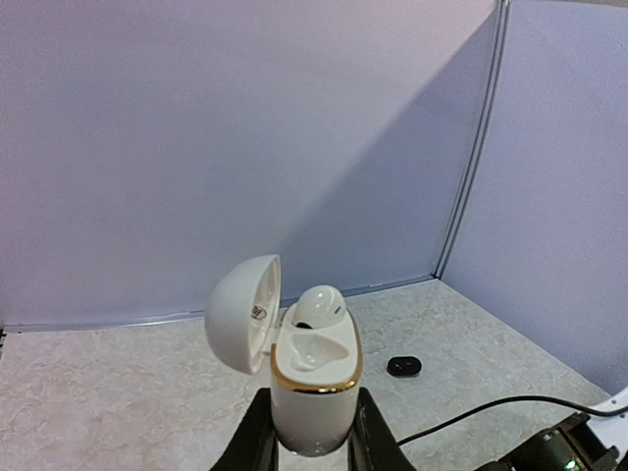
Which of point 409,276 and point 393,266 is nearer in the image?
point 393,266

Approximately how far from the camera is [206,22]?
0.44 metres

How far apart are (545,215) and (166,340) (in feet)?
3.08

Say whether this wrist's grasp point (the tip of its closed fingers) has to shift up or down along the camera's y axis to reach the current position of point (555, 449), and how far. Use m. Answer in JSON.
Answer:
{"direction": "down", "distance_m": 0.120}

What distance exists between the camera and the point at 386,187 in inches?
30.80

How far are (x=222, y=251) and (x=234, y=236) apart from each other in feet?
0.12

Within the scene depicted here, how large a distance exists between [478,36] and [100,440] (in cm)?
119.2

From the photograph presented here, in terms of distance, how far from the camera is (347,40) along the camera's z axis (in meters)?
0.57

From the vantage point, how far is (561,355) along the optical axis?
2.249 feet

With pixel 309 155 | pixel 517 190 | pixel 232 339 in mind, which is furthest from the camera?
pixel 517 190

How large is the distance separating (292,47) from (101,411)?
650 mm

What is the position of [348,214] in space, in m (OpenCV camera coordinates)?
(0.085, -0.036, 0.751)

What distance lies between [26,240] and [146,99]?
30.7 cm

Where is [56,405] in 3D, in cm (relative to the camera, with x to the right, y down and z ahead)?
(-35.3, 24.2, 32.4)

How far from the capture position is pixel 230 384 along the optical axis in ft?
1.54

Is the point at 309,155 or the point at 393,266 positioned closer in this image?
the point at 309,155

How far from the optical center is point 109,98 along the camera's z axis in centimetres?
41.2

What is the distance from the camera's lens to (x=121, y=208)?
1.592ft

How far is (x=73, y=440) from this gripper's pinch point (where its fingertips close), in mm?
420

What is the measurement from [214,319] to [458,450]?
51.3 cm

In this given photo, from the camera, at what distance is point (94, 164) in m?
0.44

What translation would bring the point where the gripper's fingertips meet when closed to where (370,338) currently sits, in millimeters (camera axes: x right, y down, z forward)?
(120, 166, 558)

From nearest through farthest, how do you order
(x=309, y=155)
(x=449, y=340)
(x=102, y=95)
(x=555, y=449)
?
(x=555, y=449) → (x=102, y=95) → (x=309, y=155) → (x=449, y=340)

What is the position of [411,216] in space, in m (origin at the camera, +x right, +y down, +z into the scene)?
(0.271, -0.038, 0.876)

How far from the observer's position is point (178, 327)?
56.4 cm

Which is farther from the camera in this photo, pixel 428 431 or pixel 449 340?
pixel 449 340

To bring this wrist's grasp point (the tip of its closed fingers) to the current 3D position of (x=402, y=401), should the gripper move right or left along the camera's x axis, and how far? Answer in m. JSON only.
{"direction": "right", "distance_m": 0.152}
